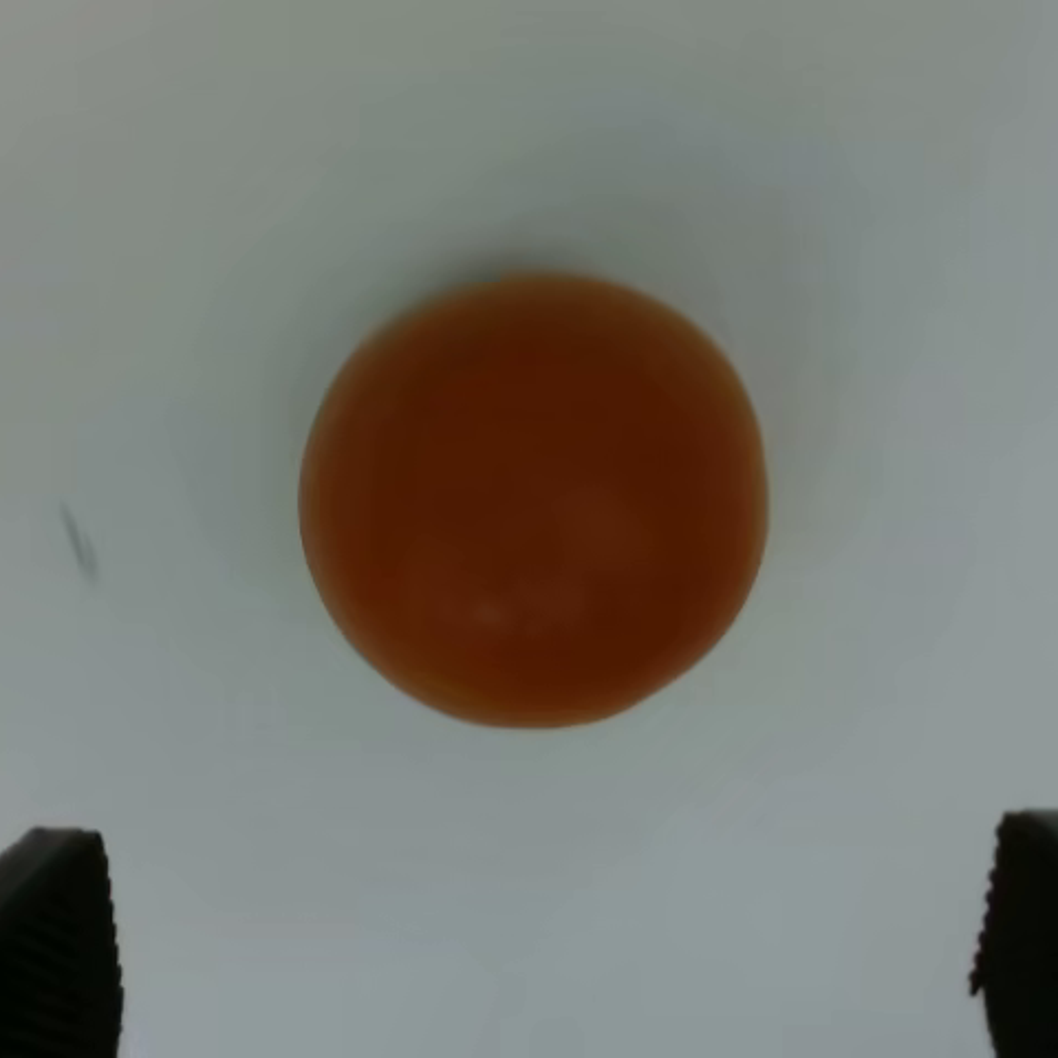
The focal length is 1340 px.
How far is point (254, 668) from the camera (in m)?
0.229
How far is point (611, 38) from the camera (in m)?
0.212
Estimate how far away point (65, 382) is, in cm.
22.1
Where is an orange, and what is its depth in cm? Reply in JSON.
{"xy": [532, 483], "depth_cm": 17.6}
